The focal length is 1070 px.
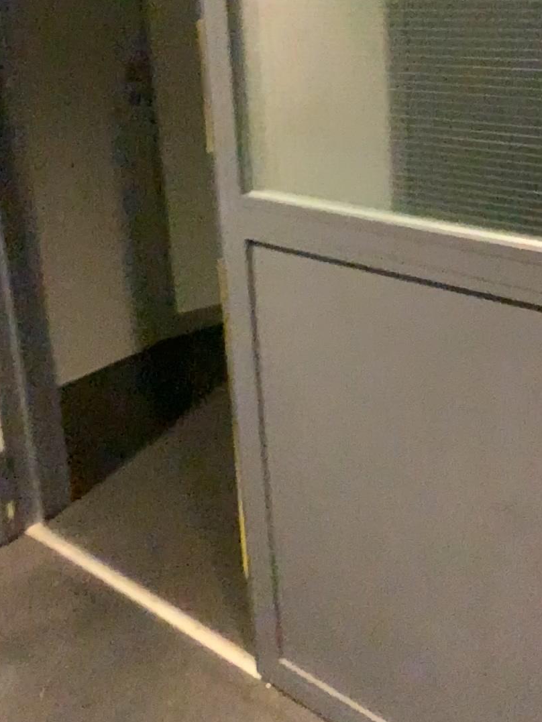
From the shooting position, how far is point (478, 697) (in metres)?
1.84

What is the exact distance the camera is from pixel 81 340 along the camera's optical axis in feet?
12.3

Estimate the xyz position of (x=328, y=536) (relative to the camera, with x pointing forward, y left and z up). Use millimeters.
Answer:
(1973, -101, -312)

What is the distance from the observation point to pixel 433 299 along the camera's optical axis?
1.62 m

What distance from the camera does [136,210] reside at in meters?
3.86

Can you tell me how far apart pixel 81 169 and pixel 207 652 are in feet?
6.04

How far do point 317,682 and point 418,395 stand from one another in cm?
71

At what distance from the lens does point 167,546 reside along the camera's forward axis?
277 centimetres

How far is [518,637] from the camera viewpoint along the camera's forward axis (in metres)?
1.73

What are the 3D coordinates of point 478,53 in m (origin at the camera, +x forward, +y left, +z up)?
(1.44, -0.28, 0.41)

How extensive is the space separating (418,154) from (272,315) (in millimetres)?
439

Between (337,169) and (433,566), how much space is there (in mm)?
667

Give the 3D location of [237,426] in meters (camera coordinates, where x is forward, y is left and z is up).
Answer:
(2.02, 0.06, -0.12)

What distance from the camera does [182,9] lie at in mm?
3705

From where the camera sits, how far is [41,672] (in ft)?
7.73

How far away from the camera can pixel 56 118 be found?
3445 mm
